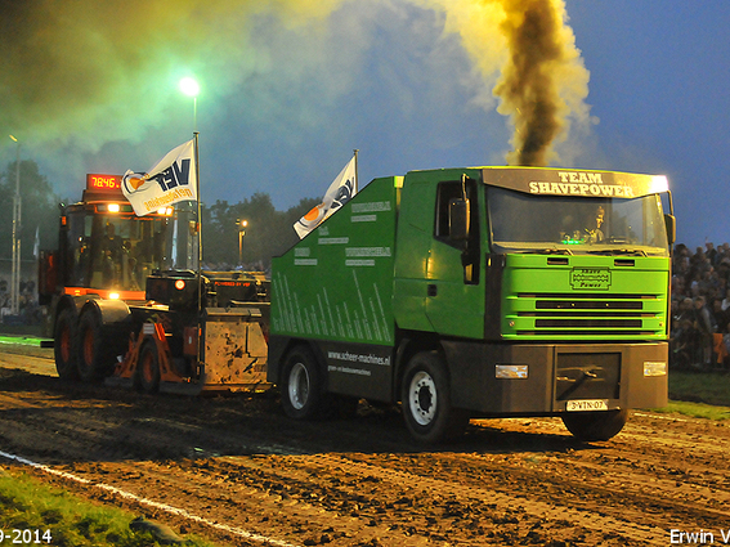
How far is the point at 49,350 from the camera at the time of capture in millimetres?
29220

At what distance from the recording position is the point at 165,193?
17738 mm

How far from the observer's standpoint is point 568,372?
34.8ft

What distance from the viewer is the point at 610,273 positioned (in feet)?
35.0

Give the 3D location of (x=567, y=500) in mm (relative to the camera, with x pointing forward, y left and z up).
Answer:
(8216, -1675, -1877)

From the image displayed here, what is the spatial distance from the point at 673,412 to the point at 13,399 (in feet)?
33.5

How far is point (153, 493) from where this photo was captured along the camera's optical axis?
8.56 m

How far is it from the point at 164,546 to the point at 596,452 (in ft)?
19.0

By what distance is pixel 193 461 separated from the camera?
10.1m

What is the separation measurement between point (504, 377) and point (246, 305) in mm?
7023

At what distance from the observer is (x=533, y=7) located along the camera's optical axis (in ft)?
57.9

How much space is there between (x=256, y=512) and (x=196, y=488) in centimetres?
114

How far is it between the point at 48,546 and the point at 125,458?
371 cm

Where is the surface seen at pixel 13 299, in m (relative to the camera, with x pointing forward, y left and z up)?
(48.66, 17.28, -1.27)

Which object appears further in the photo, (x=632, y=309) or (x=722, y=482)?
(x=632, y=309)

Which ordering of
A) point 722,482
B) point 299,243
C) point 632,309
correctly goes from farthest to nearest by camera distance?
1. point 299,243
2. point 632,309
3. point 722,482

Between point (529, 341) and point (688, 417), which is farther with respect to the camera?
point (688, 417)

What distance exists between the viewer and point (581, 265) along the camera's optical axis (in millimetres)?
10500

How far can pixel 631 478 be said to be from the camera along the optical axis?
364 inches

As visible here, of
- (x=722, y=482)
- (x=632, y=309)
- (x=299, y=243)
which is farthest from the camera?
(x=299, y=243)

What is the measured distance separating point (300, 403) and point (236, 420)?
0.93 metres

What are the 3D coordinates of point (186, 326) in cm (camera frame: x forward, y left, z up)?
(1632, 295, -87)

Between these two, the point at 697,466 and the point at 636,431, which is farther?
the point at 636,431
